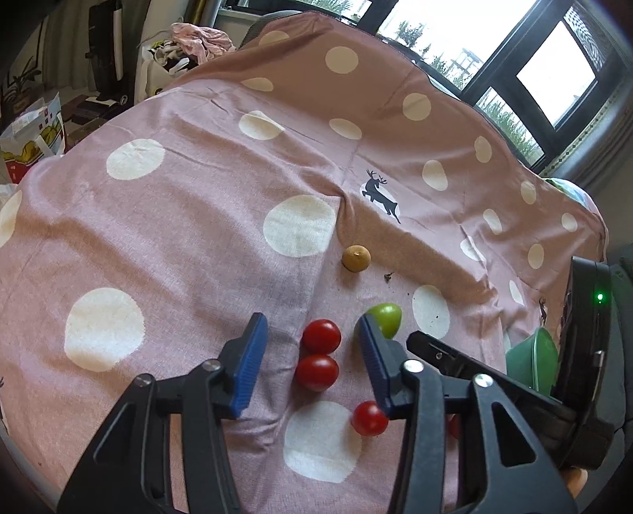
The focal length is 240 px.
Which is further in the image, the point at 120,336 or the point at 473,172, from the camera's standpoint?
the point at 473,172

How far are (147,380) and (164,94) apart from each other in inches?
15.61

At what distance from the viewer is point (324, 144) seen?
350 mm

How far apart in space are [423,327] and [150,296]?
0.261 m

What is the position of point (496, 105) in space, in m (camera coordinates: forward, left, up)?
(0.820, -0.943, 0.807)

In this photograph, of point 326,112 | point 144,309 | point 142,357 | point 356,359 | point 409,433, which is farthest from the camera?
point 326,112

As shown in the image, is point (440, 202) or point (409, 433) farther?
point (440, 202)

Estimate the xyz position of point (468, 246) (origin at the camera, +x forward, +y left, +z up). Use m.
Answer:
(0.360, -0.259, 0.021)

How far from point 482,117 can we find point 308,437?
0.700m

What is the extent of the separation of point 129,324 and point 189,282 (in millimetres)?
57

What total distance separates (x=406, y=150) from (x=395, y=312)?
36.7 cm

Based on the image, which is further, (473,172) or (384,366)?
(473,172)

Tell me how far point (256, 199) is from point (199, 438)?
8.28 inches

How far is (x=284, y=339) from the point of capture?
146mm

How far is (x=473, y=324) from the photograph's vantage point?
0.884 ft

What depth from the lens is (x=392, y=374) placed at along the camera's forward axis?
0.076 meters

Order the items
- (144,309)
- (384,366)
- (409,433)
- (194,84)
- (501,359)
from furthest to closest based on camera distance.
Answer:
(194,84)
(501,359)
(144,309)
(384,366)
(409,433)

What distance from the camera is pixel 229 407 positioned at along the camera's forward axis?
0.210ft

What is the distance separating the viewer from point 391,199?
0.346 metres

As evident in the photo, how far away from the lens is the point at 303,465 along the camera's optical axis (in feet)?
0.397

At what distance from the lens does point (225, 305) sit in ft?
0.522

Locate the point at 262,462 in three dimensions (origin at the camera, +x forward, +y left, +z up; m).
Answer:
(0.096, 0.030, -0.112)

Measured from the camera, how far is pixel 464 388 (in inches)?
2.66
